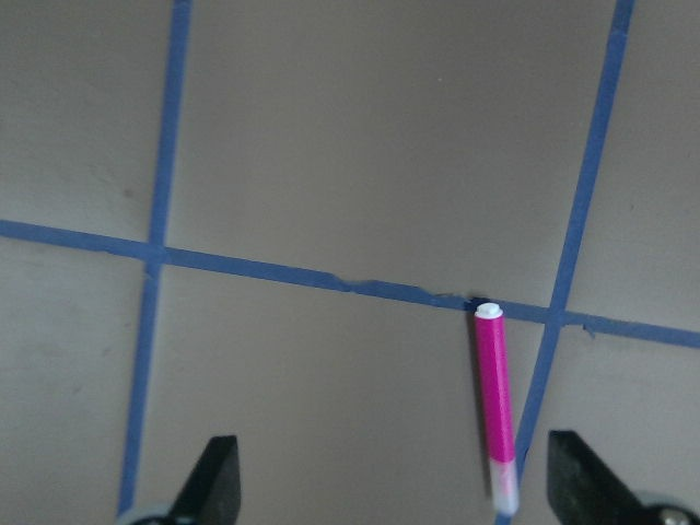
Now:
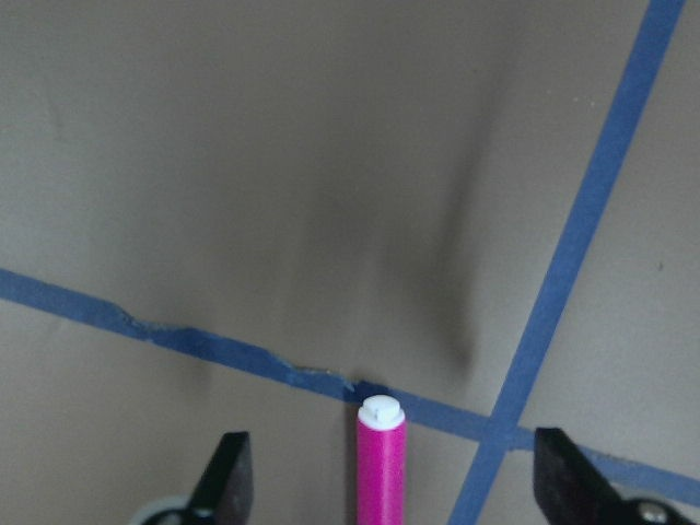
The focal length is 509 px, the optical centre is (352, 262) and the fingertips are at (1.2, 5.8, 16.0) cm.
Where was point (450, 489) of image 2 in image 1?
[531, 356]
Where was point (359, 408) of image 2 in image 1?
[474, 313]
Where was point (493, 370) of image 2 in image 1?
[547, 279]
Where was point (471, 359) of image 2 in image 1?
[534, 275]
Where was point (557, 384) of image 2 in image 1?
[584, 283]
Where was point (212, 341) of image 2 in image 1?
[387, 287]
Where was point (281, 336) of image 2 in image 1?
[425, 278]
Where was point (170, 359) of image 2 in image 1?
[364, 301]
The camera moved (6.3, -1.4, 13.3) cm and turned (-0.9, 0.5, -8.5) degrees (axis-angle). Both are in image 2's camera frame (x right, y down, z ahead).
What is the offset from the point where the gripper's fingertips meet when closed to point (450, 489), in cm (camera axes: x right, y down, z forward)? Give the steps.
In image 1: (531, 356)
Lens distortion: small
Corrected for the turn = (531, 356) rotated by (0.9, -0.5, 8.5) degrees = (510, 372)
Parallax in y = 372 - 489 = -117 px
Pixels from centre = 372 - 262 = 110 px
Depth = (focal length * move down - pixels from centre * move ahead) / parallax = (509 * (-1.4) - 110 * 13.3) / (-117) = (-712.6 - 1463) / (-117) = -2175.6 / (-117) = 18.6 cm
Right of the camera = (x - centre x) * depth / focal length = (450 - 352) * 18.6 / 509 = 3.6 cm
Down from the camera = (y - centre y) * depth / focal length = (489 - 262) * 18.6 / 509 = 8.3 cm
From the fingertips = (right, down, depth) - fingertips = (3.6, 8.3, 18.6) - (1.2, 5.8, 16.0) = (2.4, 2.5, 2.6) cm
Between the fingers? no
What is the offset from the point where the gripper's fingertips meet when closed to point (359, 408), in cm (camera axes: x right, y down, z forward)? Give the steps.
In image 1: (474, 313)
Lens distortion: small
Corrected for the turn = (474, 313) rotated by (0.9, -0.5, 8.5) degrees = (461, 322)
Parallax in x = 461 - 359 = 102 px
Pixels from centre = 461 - 352 = 109 px
Depth = (focal length * move right - pixels from centre * move ahead) / parallax = (509 * 6.3 - 109 * 13.3) / 102 = (3206.7 - 1449.7) / 102 = 1757 / 102 = 17.2 cm
Right of the camera = (x - centre x) * depth / focal length = (359 - 352) * 17.2 / 509 = 0.2 cm
Down from the camera = (y - centre y) * depth / focal length = (408 - 262) * 17.2 / 509 = 4.9 cm
From the fingertips = (right, down, depth) - fingertips = (0.2, 4.9, 17.2) - (1.2, 5.8, 16.0) = (-1.0, -0.9, 1.2) cm
Between the fingers? maybe
